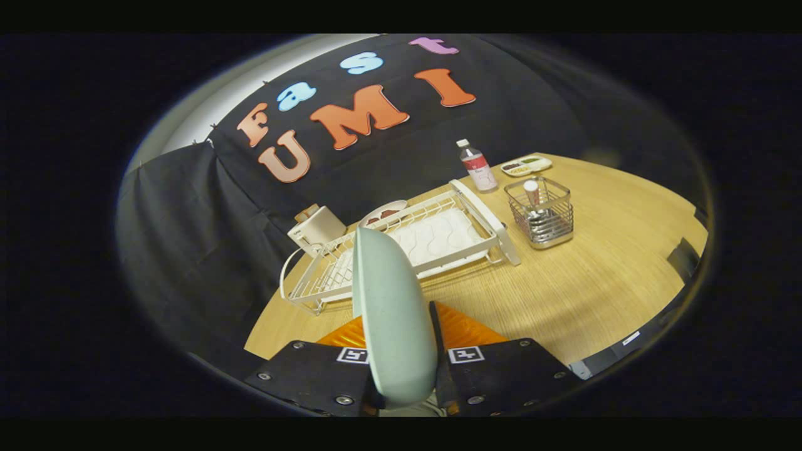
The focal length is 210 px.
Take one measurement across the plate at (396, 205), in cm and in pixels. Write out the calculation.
Real size: about 20.1 cm
Opposite edges: (359, 222), (406, 201)
Size in the image = sqrt((406 - 359)^2 + (222 - 201)^2) = 51 px
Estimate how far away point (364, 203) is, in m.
0.913
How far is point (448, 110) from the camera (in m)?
0.637
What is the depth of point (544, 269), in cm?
23.3
